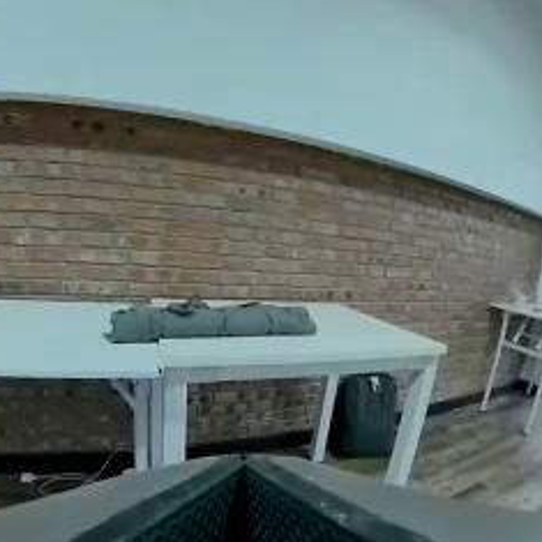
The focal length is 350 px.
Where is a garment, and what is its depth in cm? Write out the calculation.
Position in the image: (211, 319)
Edge pixels: (111, 324), (309, 315)
Apparent size = √((309 - 111)² + (324 - 315)²) = 198 px
Actual size ≈ 51.0 cm
Distance from the camera = focal length · actual size / apparent size = 350 · 51.0 / 198 = 90.2 cm
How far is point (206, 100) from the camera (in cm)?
110.8
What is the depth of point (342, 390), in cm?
159.8
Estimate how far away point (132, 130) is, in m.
1.173
